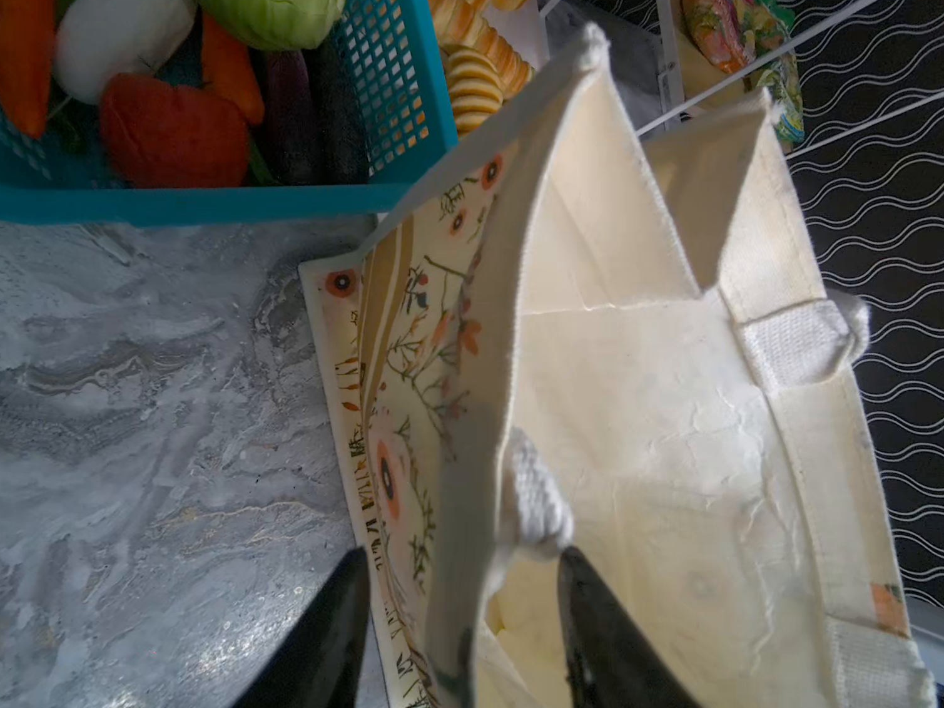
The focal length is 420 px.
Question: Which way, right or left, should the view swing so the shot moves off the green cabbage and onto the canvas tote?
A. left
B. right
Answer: B

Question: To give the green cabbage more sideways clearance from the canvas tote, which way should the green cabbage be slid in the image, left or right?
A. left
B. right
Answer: A

